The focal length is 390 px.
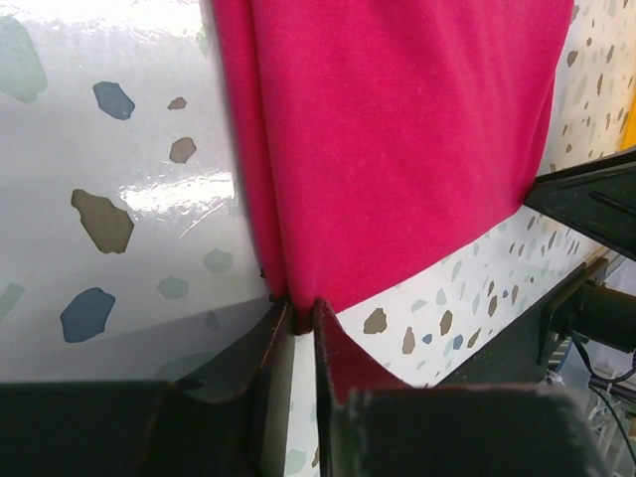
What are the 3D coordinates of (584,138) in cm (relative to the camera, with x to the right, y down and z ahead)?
(23.3, -9.2, 34.3)

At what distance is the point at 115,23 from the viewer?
0.296 feet

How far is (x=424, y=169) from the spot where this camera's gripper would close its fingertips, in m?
0.081

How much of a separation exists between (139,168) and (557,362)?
0.542m

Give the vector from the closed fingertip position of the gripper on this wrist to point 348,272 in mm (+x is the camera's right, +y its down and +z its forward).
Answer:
(18, -12, 11)

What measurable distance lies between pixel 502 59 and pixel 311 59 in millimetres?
123

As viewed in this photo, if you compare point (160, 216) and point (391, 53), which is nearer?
point (160, 216)

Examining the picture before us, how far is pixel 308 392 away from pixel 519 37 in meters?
0.206

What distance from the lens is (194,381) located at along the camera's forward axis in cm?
7.3

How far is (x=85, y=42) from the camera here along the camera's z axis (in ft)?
0.287

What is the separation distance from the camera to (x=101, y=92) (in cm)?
9.2

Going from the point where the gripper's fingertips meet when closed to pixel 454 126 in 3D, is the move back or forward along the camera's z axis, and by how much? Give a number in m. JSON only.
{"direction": "forward", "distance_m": 0.027}

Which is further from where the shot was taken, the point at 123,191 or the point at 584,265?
the point at 584,265

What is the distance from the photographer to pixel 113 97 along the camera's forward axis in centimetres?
9.4

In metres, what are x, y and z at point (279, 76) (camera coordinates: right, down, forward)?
(-0.013, -0.049, 0.115)

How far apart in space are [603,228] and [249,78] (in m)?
0.232

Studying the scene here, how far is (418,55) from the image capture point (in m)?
0.148

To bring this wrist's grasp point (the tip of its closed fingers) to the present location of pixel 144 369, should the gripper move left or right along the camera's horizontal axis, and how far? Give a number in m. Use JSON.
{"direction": "left", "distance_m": 0.048}

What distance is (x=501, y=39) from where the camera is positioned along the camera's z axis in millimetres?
187

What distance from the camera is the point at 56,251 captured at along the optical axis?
9.5 centimetres

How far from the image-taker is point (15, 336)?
0.094 meters

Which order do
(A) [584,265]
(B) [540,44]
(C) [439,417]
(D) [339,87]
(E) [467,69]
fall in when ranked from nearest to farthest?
(C) [439,417] < (D) [339,87] < (E) [467,69] < (B) [540,44] < (A) [584,265]

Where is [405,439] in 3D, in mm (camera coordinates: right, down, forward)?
(8, 21, 40)

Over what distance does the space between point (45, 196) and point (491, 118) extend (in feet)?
0.638

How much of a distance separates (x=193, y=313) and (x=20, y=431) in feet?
0.317

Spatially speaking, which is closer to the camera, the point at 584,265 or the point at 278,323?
the point at 278,323

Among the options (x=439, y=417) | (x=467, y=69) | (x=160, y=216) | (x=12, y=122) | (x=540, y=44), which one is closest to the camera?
(x=439, y=417)
